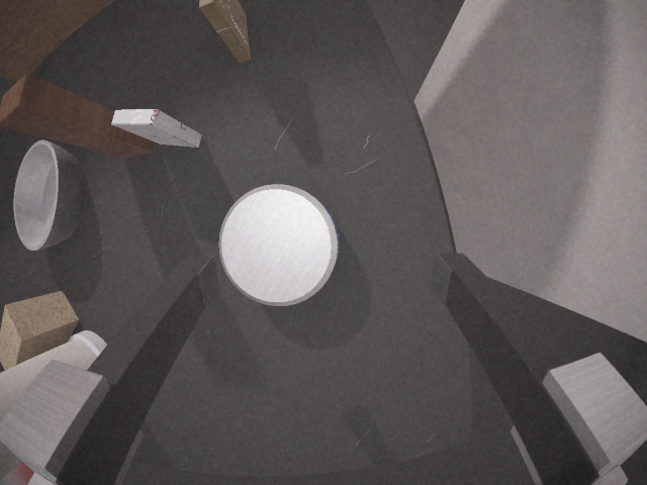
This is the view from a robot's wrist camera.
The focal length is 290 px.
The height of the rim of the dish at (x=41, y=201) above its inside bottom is 0.043 metres.
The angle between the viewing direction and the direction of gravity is 6 deg.
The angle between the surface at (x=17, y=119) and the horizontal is 90 deg.
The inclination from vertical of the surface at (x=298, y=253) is 90 deg.
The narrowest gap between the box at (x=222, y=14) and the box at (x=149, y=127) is 0.075 metres.
